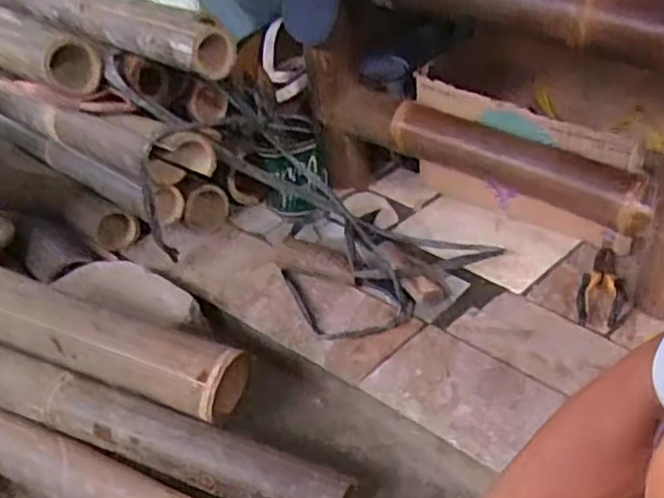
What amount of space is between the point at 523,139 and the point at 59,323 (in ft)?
1.843

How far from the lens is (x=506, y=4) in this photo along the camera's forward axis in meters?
0.736

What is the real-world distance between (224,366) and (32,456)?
204 mm

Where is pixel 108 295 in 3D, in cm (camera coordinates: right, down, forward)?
(-26.5, 6.4, 89.7)

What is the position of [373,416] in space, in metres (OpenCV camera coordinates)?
(0.048, 0.190, 0.752)

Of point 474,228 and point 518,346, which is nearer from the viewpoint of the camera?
point 518,346

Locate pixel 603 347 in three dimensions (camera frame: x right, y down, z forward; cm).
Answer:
(31.1, 11.1, 72.6)

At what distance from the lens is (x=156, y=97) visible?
0.975 metres

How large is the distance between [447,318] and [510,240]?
0.175 meters

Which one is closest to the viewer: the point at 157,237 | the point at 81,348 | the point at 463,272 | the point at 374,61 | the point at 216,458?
the point at 216,458

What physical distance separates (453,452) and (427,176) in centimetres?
46.6

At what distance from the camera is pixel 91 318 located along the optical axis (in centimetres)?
73.9

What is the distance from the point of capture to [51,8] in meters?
1.025

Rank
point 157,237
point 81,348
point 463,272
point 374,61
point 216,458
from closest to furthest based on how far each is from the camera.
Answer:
point 216,458 → point 81,348 → point 463,272 → point 157,237 → point 374,61

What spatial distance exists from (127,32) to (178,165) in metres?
0.159

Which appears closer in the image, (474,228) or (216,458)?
(216,458)

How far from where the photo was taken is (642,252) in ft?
2.729

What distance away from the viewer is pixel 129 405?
0.706 metres

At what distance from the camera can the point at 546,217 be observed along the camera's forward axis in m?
0.921

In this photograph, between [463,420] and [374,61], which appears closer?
[463,420]

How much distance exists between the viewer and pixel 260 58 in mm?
989

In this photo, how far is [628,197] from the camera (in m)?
0.740

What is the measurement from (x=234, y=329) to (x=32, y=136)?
45.5cm
